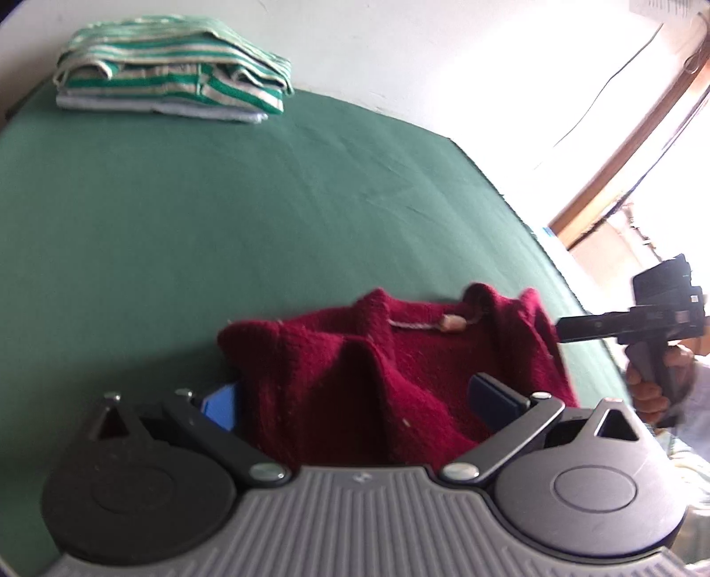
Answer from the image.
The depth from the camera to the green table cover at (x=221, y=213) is 20.5 cm.
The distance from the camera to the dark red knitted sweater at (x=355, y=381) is 14.0 cm.
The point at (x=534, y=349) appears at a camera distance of 24.4 cm.
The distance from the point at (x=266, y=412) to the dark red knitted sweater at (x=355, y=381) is 4.0 cm.
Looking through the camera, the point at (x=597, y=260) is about 202.8 cm away.
